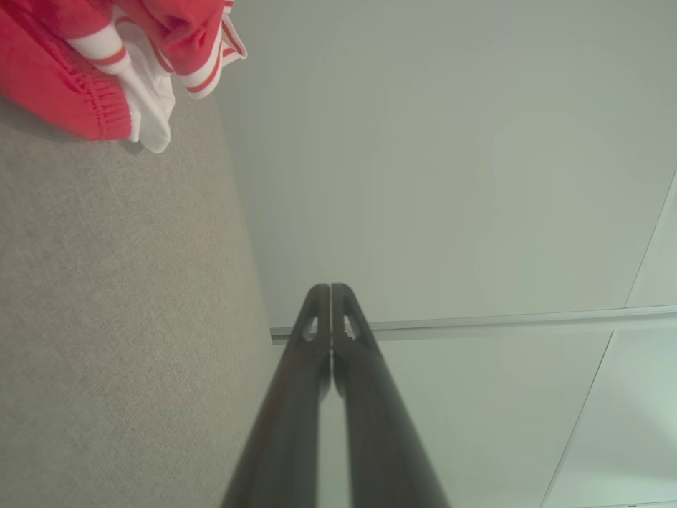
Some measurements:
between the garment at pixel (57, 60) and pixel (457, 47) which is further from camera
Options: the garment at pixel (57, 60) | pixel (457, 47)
pixel (457, 47)
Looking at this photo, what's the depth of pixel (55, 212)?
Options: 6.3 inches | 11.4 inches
6.3 inches
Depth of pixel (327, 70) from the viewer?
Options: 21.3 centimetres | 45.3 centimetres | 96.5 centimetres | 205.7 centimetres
45.3 centimetres
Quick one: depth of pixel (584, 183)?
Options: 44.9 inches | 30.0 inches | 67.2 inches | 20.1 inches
20.1 inches
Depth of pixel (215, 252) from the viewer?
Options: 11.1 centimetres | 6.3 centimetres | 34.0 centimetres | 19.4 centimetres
34.0 centimetres
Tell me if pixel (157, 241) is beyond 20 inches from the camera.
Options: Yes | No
No
